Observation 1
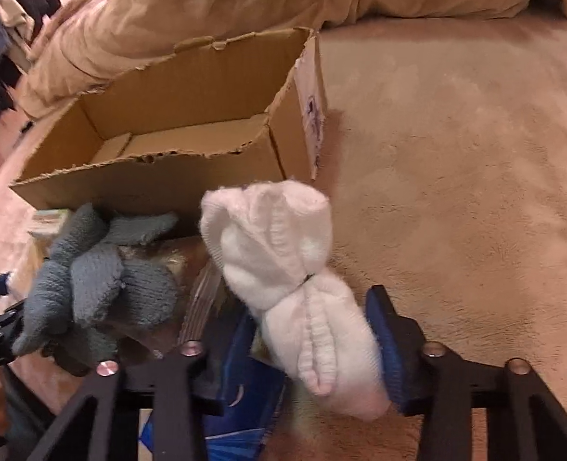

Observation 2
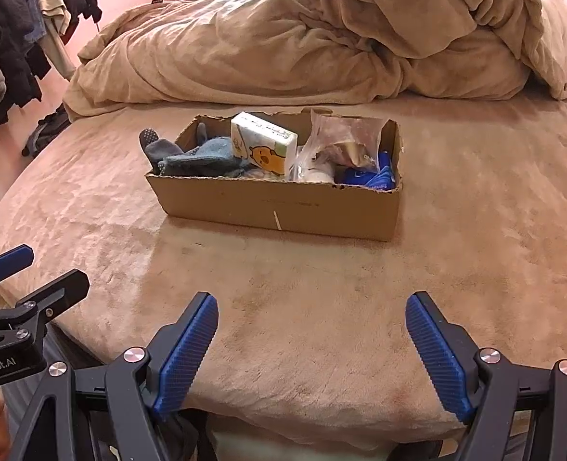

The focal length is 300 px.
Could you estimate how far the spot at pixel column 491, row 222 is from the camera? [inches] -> 10.1 inches
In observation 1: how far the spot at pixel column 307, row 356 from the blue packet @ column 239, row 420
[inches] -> 2.0 inches
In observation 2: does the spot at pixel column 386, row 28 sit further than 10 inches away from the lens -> yes
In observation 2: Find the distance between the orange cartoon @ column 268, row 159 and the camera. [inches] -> 10.8 inches
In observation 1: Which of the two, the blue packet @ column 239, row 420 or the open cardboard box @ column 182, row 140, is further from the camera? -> the open cardboard box
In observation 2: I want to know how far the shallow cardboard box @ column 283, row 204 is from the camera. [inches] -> 10.4 inches
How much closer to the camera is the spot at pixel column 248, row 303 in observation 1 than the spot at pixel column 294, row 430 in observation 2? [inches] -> 6.2 inches
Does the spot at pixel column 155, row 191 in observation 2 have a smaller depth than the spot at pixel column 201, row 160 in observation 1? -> no
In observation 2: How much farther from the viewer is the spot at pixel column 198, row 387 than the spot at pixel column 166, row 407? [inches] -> 6.5 inches
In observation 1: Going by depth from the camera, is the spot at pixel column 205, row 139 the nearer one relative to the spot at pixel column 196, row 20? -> yes
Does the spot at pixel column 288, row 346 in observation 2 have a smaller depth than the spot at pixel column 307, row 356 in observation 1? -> no
